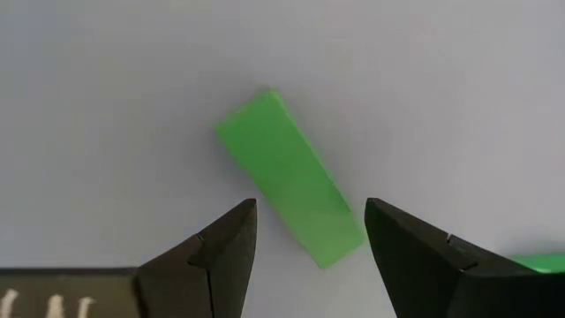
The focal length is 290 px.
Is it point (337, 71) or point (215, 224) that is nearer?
point (215, 224)

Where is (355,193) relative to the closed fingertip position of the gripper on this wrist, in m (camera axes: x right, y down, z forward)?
(0.023, -0.004, 0.023)

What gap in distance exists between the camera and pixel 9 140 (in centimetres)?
10.4

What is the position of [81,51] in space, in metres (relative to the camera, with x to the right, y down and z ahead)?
(-0.071, -0.038, 0.099)

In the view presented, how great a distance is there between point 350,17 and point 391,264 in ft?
0.293

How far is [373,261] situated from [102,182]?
0.129 m

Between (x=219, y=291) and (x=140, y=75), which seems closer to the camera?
(x=219, y=291)

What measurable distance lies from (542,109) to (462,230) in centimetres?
6.9

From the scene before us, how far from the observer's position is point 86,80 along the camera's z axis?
0.102m

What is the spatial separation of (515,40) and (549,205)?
92mm

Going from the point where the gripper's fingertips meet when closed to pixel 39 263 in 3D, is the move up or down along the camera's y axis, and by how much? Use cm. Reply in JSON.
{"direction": "down", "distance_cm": 2.3}

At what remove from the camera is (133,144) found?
11.1cm

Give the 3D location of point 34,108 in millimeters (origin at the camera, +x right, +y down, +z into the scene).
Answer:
(-90, -19, 102)

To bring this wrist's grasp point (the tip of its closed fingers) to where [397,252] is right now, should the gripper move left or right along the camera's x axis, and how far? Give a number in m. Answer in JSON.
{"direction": "right", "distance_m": 0.022}

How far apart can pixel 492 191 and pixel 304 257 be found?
101 mm

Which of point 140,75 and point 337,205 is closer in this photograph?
point 140,75

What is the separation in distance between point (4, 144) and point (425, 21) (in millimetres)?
167

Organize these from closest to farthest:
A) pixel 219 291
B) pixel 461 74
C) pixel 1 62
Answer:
pixel 219 291 < pixel 1 62 < pixel 461 74

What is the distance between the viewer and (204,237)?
0.236 ft

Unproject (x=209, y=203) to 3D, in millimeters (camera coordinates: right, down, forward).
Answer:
(-32, 18, 123)

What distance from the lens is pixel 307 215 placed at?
0.122 m

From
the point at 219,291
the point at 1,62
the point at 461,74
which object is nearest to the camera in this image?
the point at 219,291

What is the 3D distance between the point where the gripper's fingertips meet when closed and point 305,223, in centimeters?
1.6

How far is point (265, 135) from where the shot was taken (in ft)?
0.357

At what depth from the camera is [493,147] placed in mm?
136

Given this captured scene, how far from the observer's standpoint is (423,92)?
0.401 ft

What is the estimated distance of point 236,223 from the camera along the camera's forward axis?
0.263ft
